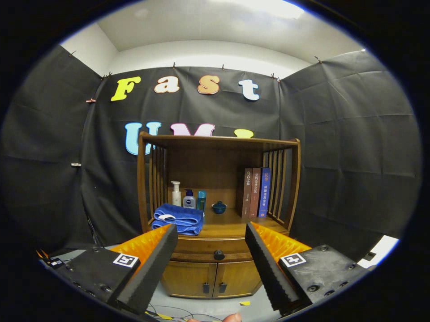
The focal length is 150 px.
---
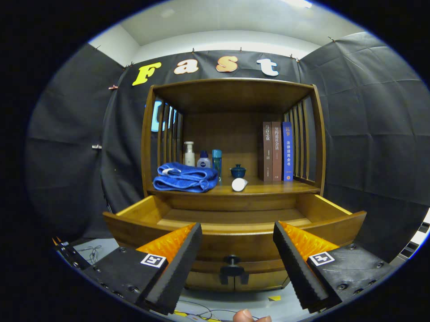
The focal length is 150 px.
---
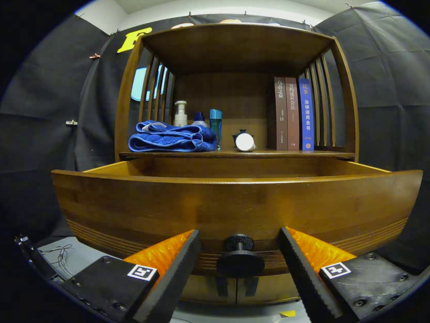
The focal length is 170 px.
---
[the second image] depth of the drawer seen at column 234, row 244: 15.8 cm.
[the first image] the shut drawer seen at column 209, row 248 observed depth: 42.9 cm.
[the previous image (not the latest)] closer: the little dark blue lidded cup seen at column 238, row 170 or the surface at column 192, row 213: The surface at column 192, row 213.
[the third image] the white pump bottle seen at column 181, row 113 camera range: 54.3 cm.
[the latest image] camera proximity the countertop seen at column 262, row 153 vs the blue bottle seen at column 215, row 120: The countertop.
